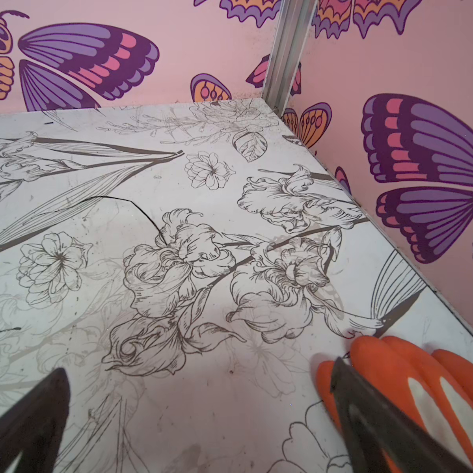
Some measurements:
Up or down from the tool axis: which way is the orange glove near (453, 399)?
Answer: Down.
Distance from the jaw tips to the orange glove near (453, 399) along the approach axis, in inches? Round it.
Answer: ~1 in.
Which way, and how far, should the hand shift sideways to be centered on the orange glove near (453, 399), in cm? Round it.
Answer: 14 cm right.
